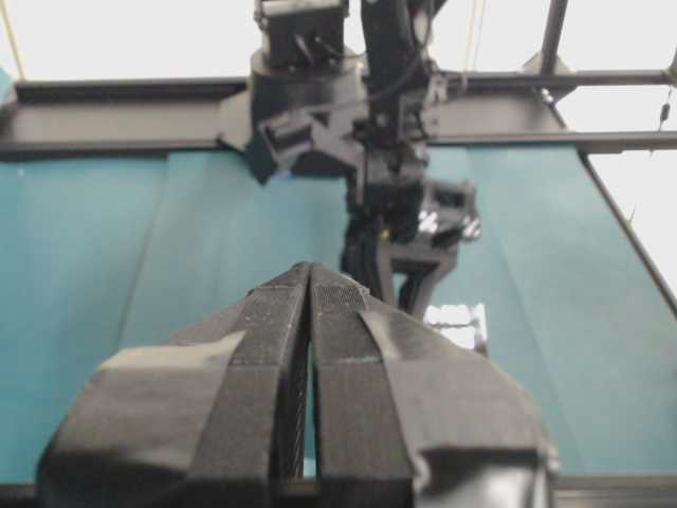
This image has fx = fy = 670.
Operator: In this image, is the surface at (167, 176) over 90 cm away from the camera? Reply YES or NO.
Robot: NO
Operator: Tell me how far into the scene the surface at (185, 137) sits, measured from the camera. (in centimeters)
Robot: 77.9 cm
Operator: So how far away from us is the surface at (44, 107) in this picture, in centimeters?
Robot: 84.6 cm
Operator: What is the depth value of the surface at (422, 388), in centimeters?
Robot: 7.0 cm
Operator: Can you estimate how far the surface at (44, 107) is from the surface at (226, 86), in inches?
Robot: 9.0 in
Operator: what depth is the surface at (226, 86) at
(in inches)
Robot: 34.3 in
